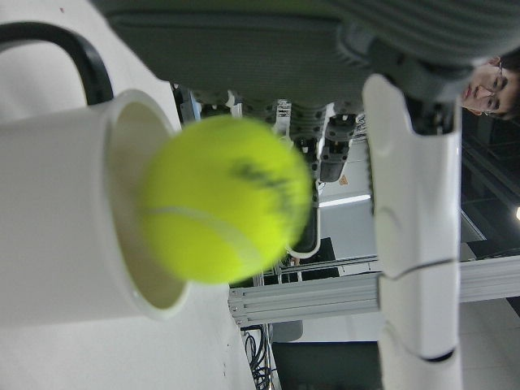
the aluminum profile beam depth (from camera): 57.9 cm
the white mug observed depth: 12.3 cm
